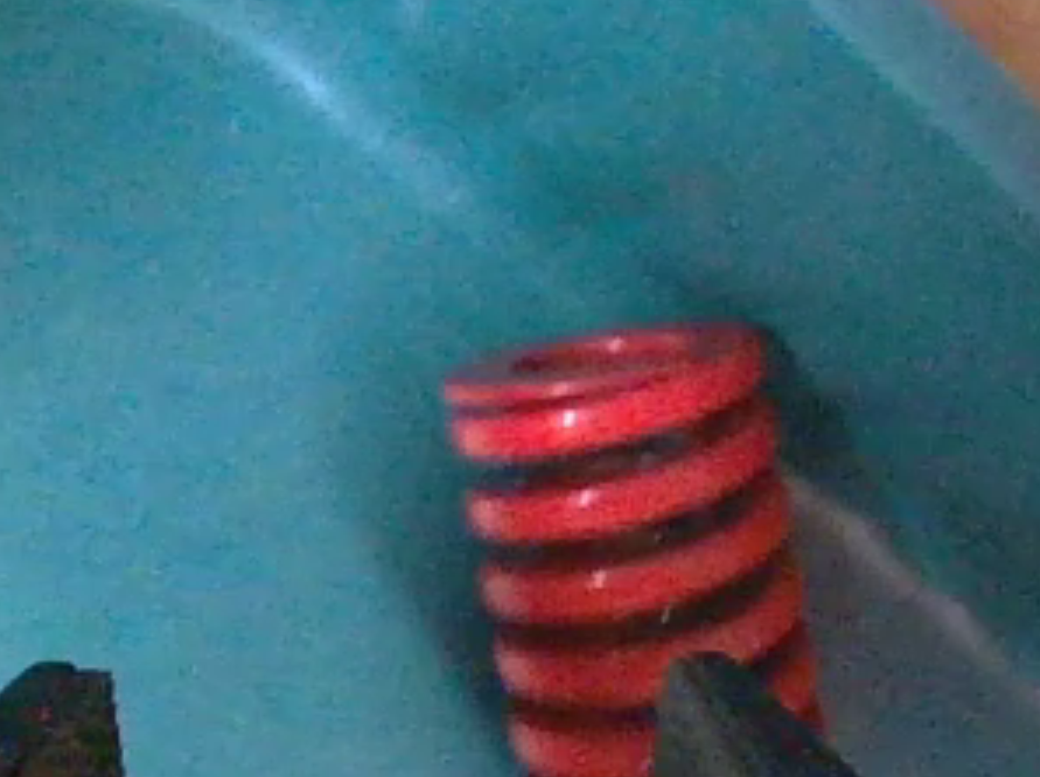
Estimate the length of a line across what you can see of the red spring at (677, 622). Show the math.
Physical span ~ 2.8 cm
Edges: (495, 657), (801, 599)
Apparent span = sqrt((801 - 495)**2 + (657 - 599)**2) = 311 px
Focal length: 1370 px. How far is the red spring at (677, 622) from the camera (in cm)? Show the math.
Depth = focal length * physical span / apparent span = 1370 * 2.8 / 311 = 12.3 cm
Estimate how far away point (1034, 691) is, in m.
0.149
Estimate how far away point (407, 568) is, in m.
0.138
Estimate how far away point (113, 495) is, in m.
0.133
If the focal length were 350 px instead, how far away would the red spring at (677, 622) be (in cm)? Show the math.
Depth = focal length * physical span / apparent span = 350 * 2.8 / 311 = 3.2 cm
